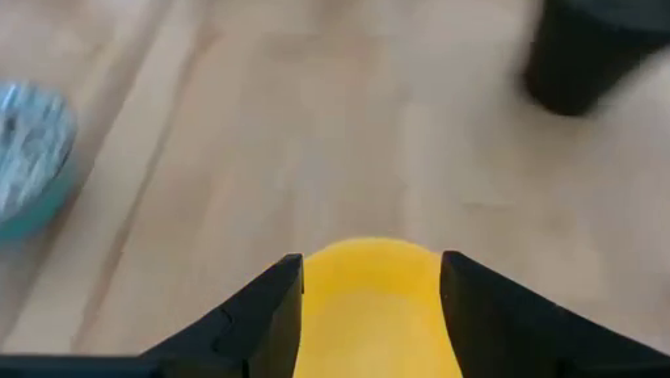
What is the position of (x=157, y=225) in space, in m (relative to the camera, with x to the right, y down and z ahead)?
(-0.123, 0.025, 0.290)

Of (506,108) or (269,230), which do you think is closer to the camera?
(269,230)

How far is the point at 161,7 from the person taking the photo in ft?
1.431

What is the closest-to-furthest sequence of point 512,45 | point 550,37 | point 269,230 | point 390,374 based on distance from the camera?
1. point 390,374
2. point 269,230
3. point 550,37
4. point 512,45

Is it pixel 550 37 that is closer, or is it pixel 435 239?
pixel 435 239

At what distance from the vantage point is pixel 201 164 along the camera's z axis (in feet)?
1.053

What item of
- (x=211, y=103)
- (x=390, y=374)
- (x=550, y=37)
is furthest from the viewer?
(x=211, y=103)

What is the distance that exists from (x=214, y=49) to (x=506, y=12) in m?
0.309

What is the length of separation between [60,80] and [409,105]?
0.306 m

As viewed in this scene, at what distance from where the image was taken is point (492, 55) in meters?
0.414

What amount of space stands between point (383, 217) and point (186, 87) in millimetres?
208

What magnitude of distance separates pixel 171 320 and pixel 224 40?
272 millimetres

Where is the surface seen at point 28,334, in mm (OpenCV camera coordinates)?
(-183, 86, 245)

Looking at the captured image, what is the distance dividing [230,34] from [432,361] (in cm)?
34.3

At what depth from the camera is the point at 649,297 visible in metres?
0.277

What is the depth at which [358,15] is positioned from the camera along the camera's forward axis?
17.48 inches

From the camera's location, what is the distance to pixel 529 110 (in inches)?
14.61

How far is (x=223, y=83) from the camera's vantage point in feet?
1.225

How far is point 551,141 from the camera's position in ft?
1.155

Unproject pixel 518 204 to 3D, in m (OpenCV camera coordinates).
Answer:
(0.135, 0.011, 0.314)

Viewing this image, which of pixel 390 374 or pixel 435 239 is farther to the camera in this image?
pixel 435 239

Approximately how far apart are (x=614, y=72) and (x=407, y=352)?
0.254 meters

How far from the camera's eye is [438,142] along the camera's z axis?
345 mm
